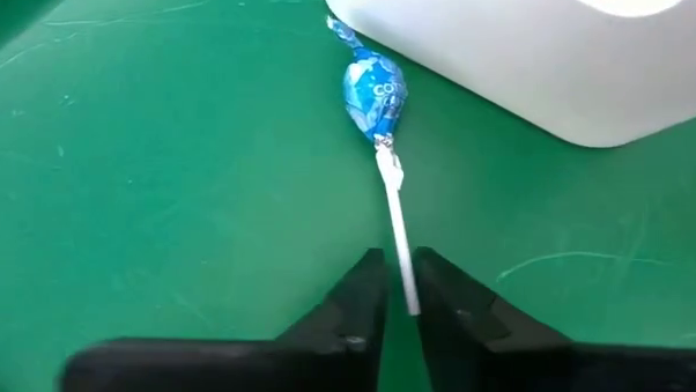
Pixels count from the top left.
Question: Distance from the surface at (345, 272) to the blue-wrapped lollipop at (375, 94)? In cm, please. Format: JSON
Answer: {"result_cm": 5}

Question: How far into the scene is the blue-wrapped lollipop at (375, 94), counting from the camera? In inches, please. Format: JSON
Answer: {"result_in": 4}

